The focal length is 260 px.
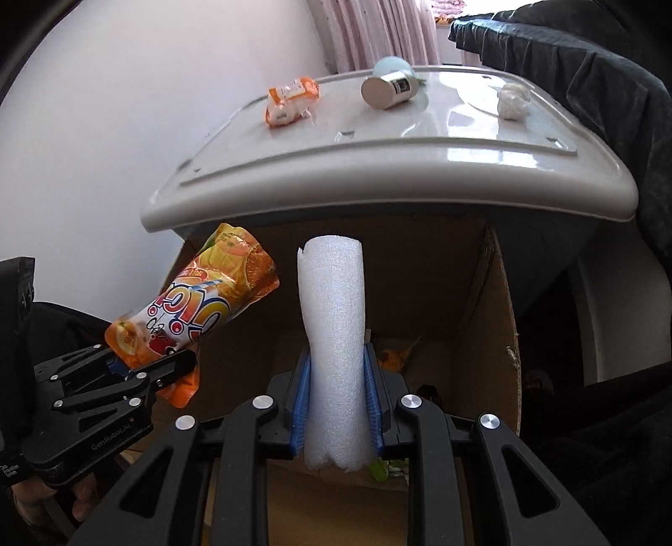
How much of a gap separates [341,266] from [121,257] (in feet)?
2.127

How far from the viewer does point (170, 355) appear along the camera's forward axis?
0.140 meters

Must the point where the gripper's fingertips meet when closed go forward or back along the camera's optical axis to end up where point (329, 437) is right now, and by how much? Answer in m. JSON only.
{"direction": "back", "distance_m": 0.030}

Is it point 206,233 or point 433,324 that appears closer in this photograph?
point 206,233

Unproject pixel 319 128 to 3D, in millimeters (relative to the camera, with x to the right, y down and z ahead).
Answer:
(-23, -196, 264)

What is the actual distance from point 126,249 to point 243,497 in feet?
2.315

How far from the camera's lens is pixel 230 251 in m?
0.187

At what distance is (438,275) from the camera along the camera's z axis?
273 millimetres

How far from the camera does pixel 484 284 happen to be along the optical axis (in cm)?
22.1

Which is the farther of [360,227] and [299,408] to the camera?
[360,227]

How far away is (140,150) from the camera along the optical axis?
461mm

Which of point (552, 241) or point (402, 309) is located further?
point (402, 309)

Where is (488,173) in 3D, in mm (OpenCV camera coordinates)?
(109, -87, 152)

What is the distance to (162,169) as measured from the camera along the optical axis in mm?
551

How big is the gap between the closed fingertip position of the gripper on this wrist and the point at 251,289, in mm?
101

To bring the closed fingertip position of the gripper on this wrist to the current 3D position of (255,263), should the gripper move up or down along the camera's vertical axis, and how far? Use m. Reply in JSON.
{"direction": "up", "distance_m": 0.059}

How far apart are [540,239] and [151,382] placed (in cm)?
35.0

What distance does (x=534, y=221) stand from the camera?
18.8 centimetres

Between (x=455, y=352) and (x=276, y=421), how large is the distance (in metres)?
0.380

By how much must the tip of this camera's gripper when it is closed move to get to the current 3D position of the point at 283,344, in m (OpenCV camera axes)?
(-0.116, 0.072, 0.391)

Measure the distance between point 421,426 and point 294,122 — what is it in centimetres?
37.4

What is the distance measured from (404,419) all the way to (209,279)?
16.1 centimetres

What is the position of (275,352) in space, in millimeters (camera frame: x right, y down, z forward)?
(-133, 125, 516)

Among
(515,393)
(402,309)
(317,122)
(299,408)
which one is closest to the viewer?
(299,408)

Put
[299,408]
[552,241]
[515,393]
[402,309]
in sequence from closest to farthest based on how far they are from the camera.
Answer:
1. [299,408]
2. [515,393]
3. [552,241]
4. [402,309]

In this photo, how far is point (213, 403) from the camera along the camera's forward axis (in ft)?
1.122

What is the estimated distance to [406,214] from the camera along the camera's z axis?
0.211m
